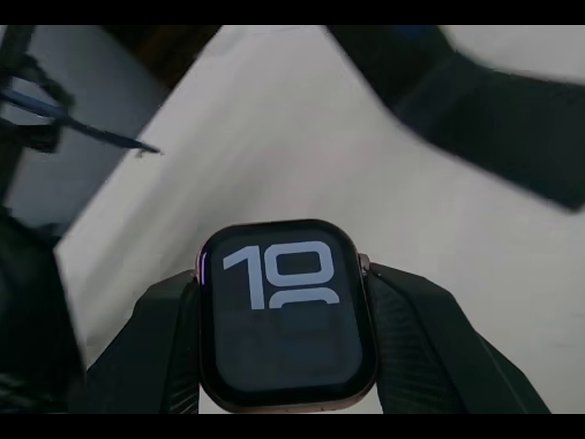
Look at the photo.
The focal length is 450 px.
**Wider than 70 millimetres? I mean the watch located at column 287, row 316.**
no

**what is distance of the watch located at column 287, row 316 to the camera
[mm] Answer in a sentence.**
From the viewpoint of this photo, the watch located at column 287, row 316 is 87 millimetres away.

